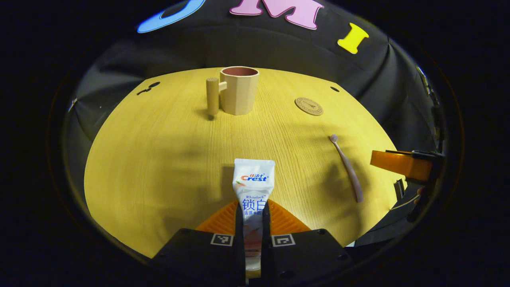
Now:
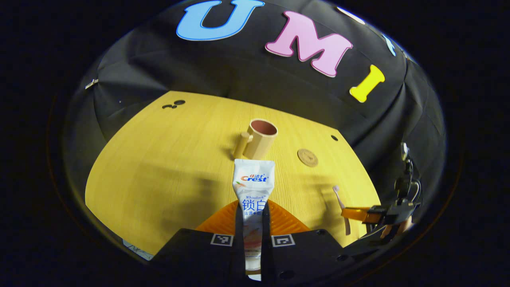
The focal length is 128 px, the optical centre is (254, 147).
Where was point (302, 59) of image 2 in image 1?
[274, 15]
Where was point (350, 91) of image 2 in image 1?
[339, 43]
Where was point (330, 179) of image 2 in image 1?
[343, 129]
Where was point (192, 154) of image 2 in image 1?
[166, 124]
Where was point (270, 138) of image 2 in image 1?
[249, 78]
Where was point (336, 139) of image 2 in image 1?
[337, 90]
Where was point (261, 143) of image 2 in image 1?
[239, 87]
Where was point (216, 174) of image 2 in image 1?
[192, 139]
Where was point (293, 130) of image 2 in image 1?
[286, 83]
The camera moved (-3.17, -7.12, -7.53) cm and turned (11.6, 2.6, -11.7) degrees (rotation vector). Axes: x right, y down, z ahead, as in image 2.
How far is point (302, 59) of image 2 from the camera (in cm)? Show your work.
In image 1: (274, 15)
Lens distortion: too large to triangulate
Estimated depth ≈ 37.2 cm
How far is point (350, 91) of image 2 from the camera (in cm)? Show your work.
In image 1: (339, 43)
Lens distortion: too large to triangulate
Estimated depth ≈ 46.4 cm
